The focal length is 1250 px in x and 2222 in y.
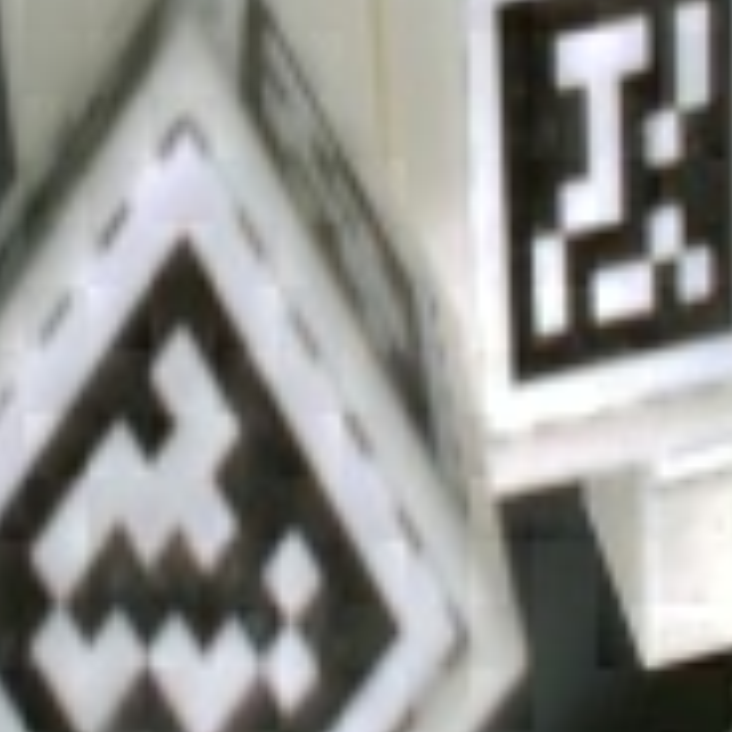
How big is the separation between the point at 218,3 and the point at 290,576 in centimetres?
1.9

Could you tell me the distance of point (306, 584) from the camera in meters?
0.074

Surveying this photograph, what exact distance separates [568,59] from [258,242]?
4.2 cm

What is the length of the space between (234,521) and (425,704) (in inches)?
0.52

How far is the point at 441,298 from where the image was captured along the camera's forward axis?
0.104m

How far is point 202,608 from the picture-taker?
0.074 m

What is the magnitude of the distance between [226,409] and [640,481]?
0.422ft

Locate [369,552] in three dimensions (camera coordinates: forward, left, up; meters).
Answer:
(0.074, 0.000, -0.006)

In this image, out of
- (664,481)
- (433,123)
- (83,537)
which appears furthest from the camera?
(664,481)

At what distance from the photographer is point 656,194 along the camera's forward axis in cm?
10.6

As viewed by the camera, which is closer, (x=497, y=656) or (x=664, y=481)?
(x=497, y=656)

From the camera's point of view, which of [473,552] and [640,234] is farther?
[640,234]

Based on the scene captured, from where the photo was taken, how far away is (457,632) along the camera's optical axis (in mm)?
75

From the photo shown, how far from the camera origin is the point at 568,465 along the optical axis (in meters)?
0.111

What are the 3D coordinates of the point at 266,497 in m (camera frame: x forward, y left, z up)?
(0.072, 0.006, -0.004)

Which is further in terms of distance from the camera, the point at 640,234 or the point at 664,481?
the point at 664,481

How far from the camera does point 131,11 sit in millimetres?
97

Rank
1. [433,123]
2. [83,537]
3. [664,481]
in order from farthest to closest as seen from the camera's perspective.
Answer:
[664,481]
[433,123]
[83,537]

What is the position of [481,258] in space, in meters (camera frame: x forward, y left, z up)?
(0.105, -0.010, 0.005)

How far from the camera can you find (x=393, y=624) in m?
0.075

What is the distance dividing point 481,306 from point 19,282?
4.6 cm

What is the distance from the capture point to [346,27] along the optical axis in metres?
0.099
